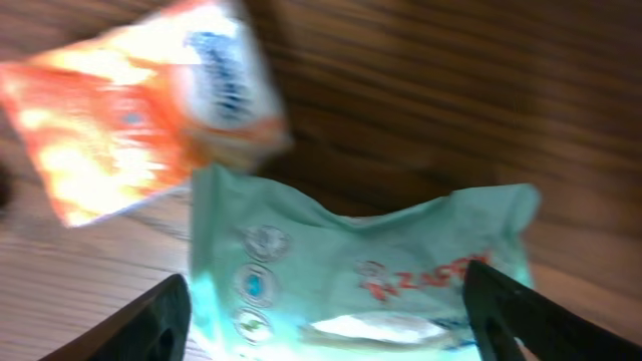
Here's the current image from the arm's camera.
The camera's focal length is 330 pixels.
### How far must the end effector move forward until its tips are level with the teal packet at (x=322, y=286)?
1.5 cm.

